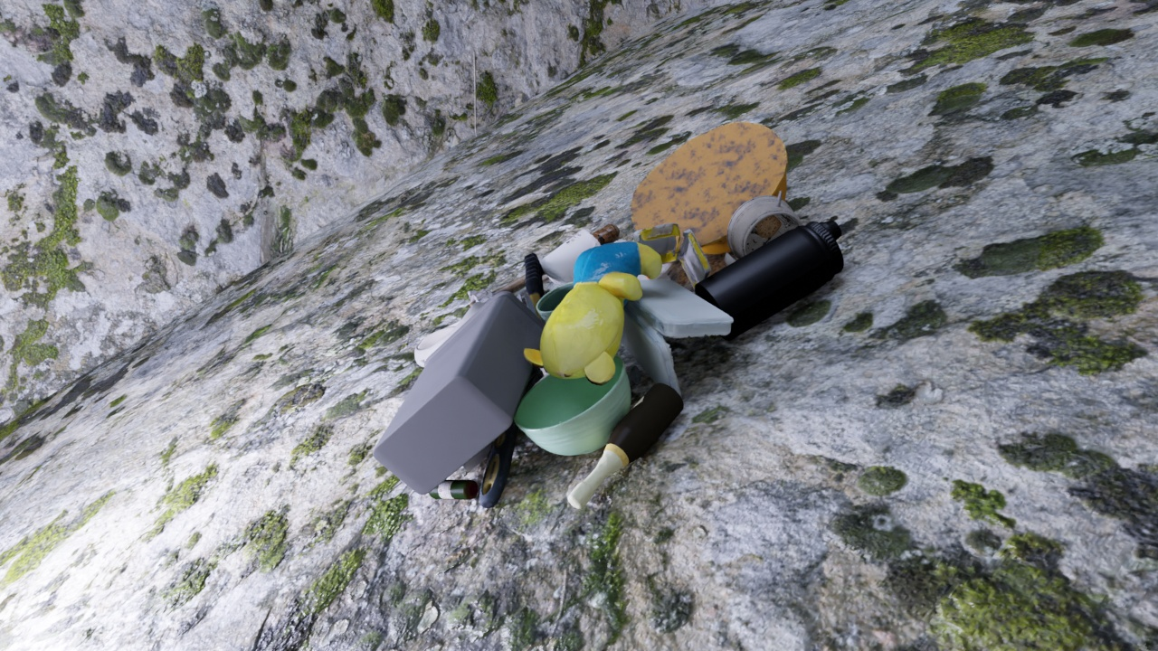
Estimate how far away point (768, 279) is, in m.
1.045
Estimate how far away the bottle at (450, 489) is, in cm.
105.6
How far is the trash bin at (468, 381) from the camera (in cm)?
108.0
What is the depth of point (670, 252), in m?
1.127
